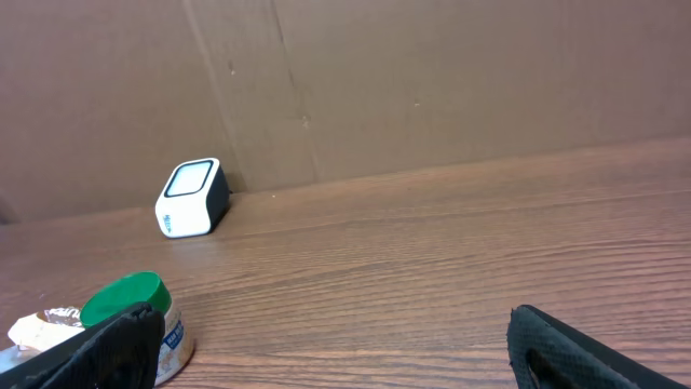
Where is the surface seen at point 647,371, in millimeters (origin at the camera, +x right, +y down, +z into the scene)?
(54, 31, 61)

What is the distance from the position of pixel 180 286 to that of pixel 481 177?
457 millimetres

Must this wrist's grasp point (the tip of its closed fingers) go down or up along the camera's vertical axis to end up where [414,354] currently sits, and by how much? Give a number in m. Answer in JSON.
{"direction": "down", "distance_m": 0.100}

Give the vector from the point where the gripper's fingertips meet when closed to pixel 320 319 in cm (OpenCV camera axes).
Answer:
(-2.2, 9.1, 25.3)

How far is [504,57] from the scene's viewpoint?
1.717 feet

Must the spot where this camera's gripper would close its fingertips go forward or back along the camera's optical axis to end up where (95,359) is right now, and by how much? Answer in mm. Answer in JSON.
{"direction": "back", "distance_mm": 25}

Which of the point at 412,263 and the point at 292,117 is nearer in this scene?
the point at 412,263

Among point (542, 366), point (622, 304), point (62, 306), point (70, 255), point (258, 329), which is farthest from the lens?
point (70, 255)

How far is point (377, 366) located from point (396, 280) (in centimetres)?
10.6

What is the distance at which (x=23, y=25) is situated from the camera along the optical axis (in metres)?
0.61

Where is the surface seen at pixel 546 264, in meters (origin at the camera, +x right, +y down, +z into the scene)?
(0.205, 0.071, 0.349)

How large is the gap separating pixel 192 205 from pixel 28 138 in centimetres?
47.7

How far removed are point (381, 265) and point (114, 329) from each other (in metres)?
0.34

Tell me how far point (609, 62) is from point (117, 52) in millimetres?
792

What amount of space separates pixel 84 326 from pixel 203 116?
436 mm

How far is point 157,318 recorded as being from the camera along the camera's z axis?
0.308ft

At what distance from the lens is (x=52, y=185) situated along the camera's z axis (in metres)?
0.77

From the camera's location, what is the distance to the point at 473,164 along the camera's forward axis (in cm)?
58.9

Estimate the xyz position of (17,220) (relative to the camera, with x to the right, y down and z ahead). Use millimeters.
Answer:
(-781, 67, 834)

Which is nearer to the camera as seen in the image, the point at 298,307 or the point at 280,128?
the point at 298,307

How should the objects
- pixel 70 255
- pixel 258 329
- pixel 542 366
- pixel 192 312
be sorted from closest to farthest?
pixel 542 366 < pixel 258 329 < pixel 192 312 < pixel 70 255

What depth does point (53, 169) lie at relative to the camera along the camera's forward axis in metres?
0.75

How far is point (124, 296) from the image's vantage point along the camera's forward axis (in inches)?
11.91

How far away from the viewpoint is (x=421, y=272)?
378mm

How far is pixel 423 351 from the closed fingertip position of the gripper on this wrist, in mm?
228

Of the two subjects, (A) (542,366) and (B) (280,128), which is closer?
(A) (542,366)

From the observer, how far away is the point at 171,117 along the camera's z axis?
649 mm
